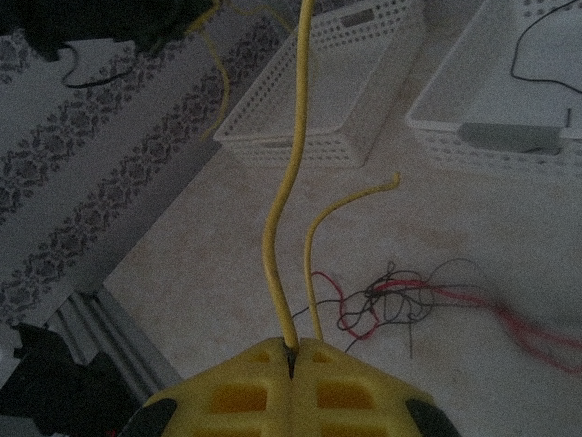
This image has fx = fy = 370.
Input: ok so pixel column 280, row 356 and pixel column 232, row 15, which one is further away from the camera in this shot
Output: Pixel column 232, row 15.
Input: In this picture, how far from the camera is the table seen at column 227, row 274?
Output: 19.7 inches.
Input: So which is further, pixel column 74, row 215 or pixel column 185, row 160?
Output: Pixel column 185, row 160.
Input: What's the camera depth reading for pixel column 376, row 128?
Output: 20.1 inches.
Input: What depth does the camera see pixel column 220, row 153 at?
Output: 28.8 inches.
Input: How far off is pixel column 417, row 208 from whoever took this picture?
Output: 16.1 inches.
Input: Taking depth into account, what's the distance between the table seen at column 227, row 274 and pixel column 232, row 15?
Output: 22.8 inches.
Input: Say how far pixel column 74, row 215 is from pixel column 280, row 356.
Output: 27.4 inches.
